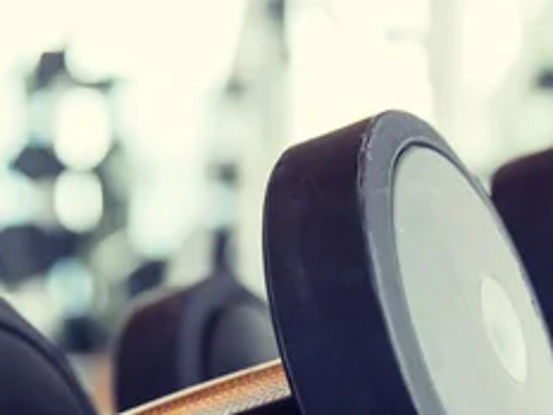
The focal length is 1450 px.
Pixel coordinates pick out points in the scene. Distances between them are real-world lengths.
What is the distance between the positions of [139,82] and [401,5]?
3.17 feet

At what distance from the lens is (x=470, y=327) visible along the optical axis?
56 cm

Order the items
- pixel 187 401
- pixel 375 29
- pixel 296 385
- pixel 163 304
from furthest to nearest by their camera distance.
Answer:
pixel 375 29, pixel 163 304, pixel 187 401, pixel 296 385

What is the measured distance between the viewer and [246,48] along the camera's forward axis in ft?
9.54

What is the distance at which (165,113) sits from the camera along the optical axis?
455cm

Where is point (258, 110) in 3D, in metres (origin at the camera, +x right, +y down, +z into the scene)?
(-0.03, -0.18, 2.66)

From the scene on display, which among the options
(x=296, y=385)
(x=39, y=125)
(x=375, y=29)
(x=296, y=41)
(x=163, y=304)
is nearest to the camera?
(x=296, y=385)

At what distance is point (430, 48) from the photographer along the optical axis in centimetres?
276

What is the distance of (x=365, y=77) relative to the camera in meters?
3.23

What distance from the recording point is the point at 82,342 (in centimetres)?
467

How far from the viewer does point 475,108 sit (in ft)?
11.0

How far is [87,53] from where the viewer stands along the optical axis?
4326mm

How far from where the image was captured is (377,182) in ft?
1.72

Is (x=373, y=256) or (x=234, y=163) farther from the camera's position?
(x=234, y=163)

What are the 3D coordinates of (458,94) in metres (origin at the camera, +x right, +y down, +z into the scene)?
(0.35, -0.22, 2.79)

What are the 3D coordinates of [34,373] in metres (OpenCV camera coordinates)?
(-0.12, 0.08, 0.73)

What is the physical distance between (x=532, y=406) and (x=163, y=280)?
413 cm

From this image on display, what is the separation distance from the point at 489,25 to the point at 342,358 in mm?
4625

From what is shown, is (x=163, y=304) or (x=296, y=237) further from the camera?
(x=163, y=304)

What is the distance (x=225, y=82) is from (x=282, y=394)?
12.2 feet

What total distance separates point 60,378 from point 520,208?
252mm

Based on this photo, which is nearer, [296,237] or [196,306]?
[296,237]

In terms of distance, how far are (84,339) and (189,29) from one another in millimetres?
1049
